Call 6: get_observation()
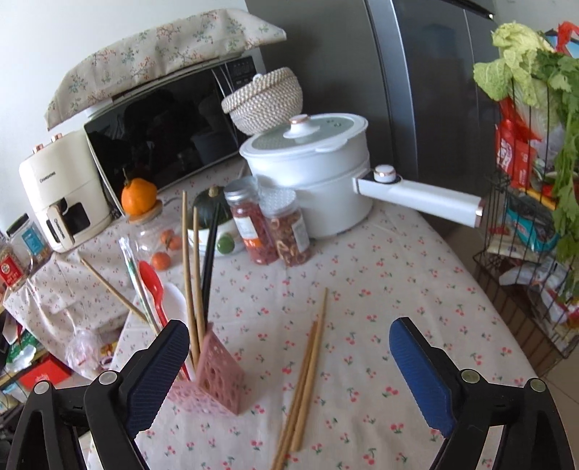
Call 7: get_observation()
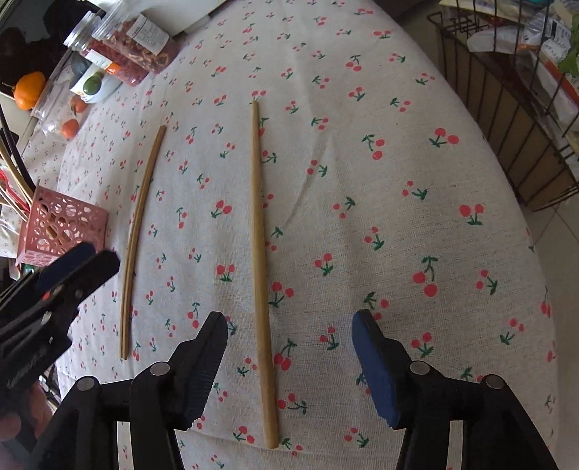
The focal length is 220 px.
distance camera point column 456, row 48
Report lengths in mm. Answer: About 236 mm from the camera.
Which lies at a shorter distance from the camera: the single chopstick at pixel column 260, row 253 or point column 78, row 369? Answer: That's the single chopstick at pixel column 260, row 253.
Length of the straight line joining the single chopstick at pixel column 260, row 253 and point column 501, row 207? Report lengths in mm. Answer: Close to 141 mm.
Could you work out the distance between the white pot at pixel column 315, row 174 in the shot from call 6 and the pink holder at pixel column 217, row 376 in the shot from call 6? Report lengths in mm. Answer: approx 311 mm
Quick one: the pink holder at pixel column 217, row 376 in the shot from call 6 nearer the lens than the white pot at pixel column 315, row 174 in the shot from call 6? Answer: yes
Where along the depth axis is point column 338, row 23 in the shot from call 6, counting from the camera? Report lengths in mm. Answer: 492 mm.
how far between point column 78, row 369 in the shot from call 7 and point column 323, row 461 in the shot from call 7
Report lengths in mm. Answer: Estimated: 345 mm.
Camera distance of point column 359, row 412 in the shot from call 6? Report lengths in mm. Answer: Depth: 239 mm.
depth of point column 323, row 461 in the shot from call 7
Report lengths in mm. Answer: I'd say 115 mm.
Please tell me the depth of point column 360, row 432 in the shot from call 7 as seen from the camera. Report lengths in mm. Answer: Somewhere near 112 mm.
